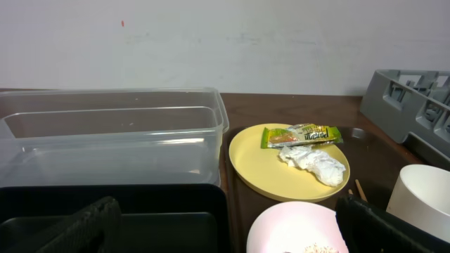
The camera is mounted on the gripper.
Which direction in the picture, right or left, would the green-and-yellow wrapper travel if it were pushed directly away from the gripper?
right
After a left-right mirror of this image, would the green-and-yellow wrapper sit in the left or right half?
left
